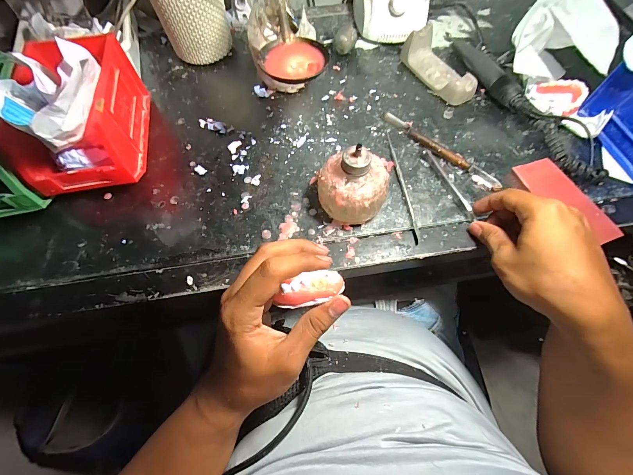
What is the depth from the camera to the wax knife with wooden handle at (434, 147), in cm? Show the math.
Opposite edges: (383, 113), (500, 190)
Physical size parallel to the image plane ~ 18.0 cm
Size in the image = sqrt((500 - 383)**2 + (190 - 113)**2) = 140 px
Focal length ~ 290 px
Distance = focal length * physical size / size in the image = 290 * 18.0 / 140 = 37.3 cm
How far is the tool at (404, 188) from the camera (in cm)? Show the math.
Opposite edges: (387, 131), (419, 243)
Physical size parallel to the image plane ~ 14.1 cm
Size in the image = sqrt((419 - 387)**2 + (243 - 131)**2) = 116 px
Distance = focal length * physical size / size in the image = 290 * 14.1 / 116 = 35.2 cm
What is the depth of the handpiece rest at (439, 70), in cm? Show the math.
Opposite edges: (411, 33), (466, 102)
Physical size parallel to the image plane ~ 12.8 cm
Size in the image = sqrt((466 - 411)**2 + (102 - 33)**2) = 88 px
Distance = focal length * physical size / size in the image = 290 * 12.8 / 88 = 42.2 cm
